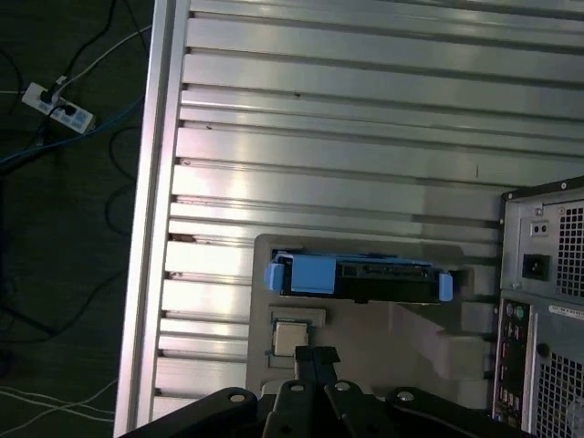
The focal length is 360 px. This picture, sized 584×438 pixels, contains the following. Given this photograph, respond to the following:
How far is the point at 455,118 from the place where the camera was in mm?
390

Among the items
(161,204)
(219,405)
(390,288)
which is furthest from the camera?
(161,204)

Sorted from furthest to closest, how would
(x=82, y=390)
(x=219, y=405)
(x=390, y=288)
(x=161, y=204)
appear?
(x=82, y=390), (x=161, y=204), (x=390, y=288), (x=219, y=405)

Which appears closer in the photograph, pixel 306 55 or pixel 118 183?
pixel 306 55

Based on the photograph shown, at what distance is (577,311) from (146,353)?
38.6cm

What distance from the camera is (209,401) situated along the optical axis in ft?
0.344

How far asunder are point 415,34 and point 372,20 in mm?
50

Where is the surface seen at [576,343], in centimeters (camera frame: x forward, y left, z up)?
(27.4, -21.9, -9.2)

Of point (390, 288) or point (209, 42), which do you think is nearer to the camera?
point (390, 288)

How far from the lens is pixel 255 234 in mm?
379

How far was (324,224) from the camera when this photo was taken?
38.1 centimetres

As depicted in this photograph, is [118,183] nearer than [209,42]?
No

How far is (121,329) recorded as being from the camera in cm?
118.4

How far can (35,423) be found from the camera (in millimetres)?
1170

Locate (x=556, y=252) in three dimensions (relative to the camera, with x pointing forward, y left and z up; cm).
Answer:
(32.1, -23.8, -2.6)

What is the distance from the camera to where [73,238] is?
1.193 m

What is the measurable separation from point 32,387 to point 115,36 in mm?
1206

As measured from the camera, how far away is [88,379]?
1178 millimetres

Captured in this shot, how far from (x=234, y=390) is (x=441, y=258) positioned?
31.9 cm

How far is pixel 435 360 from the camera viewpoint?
0.242 meters

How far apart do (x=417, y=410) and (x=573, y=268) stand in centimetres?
28.2

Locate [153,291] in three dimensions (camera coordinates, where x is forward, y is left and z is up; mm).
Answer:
(373, 141, -71)

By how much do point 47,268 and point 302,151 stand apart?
1165 millimetres
